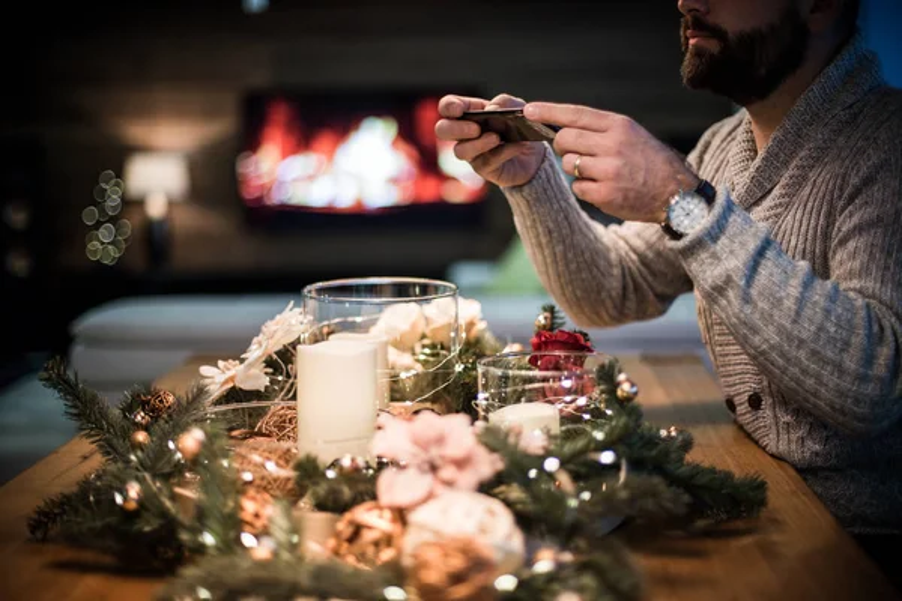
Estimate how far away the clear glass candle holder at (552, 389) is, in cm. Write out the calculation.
Edges: (476, 401), (604, 404)
Real span ≈ 11.5 cm
Apparent span = √((604 − 476)² + (404 − 401)²) = 128 px
Focal length ≈ 970 px
Depth = focal length × real span ÷ apparent span = 970 × 11.5 ÷ 128 = 87.1 cm
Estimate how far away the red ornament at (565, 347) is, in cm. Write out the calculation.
Edges: (531, 350), (594, 350)
Real span ≈ 6.8 cm
Apparent span = 594 − 531 = 63 px
Depth = focal length × real span ÷ apparent span = 970 × 6.8 ÷ 63 = 104.7 cm
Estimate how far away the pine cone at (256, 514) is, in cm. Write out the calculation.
Edges: (254, 488), (254, 535)
Real span ≈ 3.5 cm
Apparent span = 535 − 488 = 47 px
Depth = focal length × real span ÷ apparent span = 970 × 3.5 ÷ 47 = 72.2 cm
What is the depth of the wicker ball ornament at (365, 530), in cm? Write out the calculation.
Edges: (327, 541), (400, 541)
Real span ≈ 5.3 cm
Apparent span = 400 − 327 = 73 px
Depth = focal length × real span ÷ apparent span = 970 × 5.3 ÷ 73 = 70.4 cm
